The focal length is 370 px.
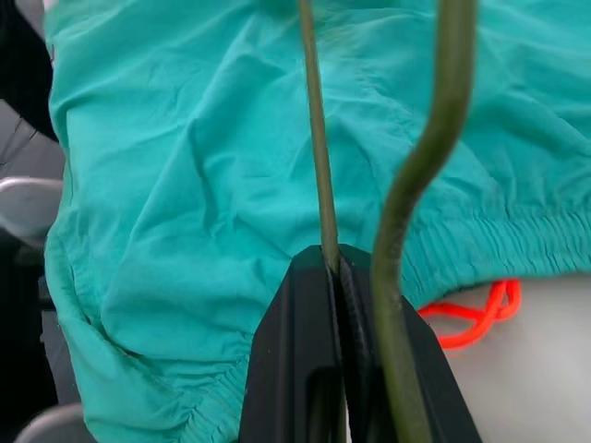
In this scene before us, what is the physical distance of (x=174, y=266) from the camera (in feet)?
0.48

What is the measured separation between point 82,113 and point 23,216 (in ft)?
0.68

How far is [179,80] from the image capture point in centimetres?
21.8

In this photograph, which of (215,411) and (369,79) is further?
(369,79)

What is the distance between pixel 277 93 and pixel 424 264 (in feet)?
0.39

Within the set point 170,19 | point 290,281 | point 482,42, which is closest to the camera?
point 290,281

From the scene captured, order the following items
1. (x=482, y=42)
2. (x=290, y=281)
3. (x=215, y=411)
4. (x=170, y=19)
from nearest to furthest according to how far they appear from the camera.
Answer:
1. (x=290, y=281)
2. (x=215, y=411)
3. (x=482, y=42)
4. (x=170, y=19)

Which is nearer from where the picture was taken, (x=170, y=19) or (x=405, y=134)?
(x=405, y=134)

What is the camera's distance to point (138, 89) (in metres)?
0.22

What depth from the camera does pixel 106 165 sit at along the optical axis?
19.9 cm

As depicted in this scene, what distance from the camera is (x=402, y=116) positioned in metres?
0.16

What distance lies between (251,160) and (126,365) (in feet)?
0.33

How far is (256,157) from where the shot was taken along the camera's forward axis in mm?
174

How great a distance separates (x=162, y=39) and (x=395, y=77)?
0.15m

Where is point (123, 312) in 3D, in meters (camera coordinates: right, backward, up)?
(-0.069, -0.148, -0.037)

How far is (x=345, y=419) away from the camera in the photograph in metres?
0.06

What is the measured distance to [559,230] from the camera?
131mm

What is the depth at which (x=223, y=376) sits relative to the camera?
0.426ft

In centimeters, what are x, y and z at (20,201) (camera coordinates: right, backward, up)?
(-27.8, -36.6, 2.2)

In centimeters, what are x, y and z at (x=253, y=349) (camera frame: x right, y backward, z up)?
(-0.7, -6.5, -2.3)

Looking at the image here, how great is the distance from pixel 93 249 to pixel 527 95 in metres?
0.21

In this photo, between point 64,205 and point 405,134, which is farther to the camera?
point 64,205

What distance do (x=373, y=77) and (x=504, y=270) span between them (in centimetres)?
10.6
